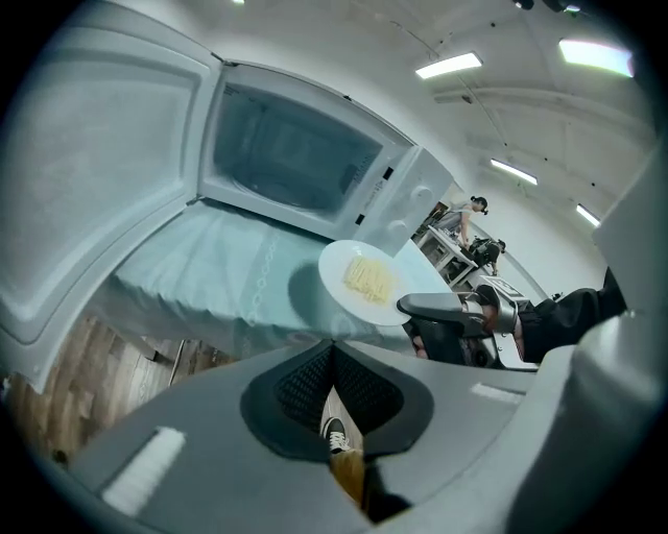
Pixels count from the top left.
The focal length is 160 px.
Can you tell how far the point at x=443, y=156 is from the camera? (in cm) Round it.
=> 308 cm.
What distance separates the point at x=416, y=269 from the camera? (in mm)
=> 506 mm.
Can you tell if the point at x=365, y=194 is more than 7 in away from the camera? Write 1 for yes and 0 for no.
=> 1
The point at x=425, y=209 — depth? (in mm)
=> 262 mm.
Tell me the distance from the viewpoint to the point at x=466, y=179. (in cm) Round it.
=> 347 cm.
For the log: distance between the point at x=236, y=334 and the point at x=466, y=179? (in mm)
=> 5803 mm.
